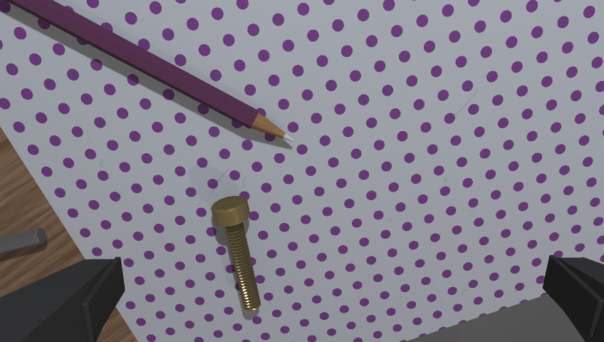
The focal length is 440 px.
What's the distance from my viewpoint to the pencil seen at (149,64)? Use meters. 0.163
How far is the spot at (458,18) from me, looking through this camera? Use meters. 0.169
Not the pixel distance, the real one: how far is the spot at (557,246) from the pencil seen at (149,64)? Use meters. 0.193
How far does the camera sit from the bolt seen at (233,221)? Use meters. 0.178
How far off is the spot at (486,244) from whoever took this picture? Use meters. 0.202
